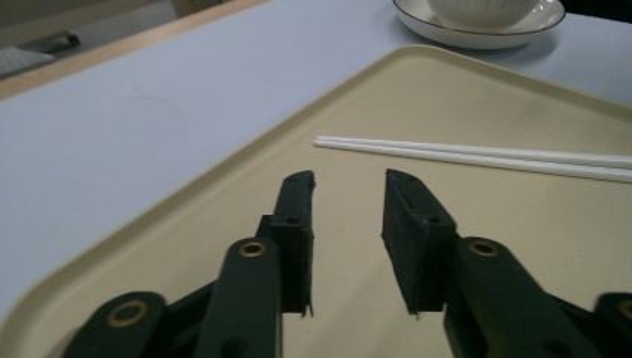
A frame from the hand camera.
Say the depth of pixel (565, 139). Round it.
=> 24 centimetres.
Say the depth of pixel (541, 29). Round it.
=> 30 centimetres.
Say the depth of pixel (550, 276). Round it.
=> 17 centimetres.
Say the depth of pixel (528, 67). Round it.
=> 31 centimetres.
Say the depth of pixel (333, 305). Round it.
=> 16 centimetres.
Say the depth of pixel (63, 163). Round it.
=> 23 centimetres.
